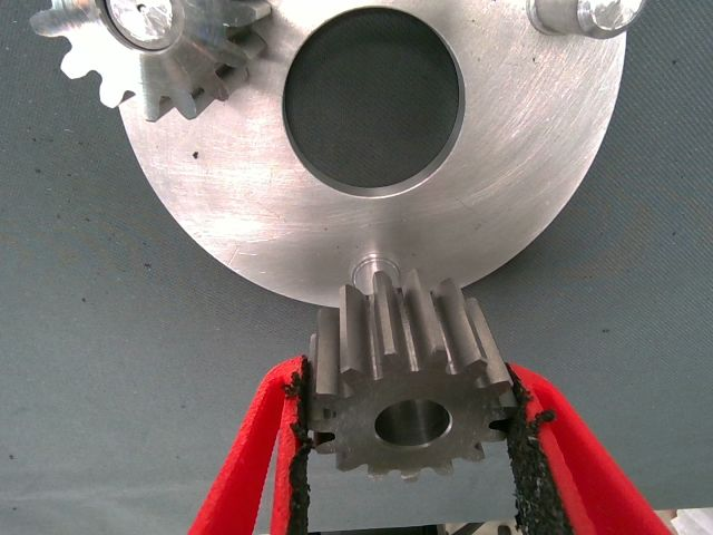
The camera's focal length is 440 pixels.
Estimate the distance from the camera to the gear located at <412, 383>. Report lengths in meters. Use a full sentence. The estimated depth of the gear located at <412, 383> from the camera is 0.079 meters.
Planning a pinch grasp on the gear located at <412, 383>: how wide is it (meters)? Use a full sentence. Side to side, the width of the gear located at <412, 383> is about 0.036 meters.
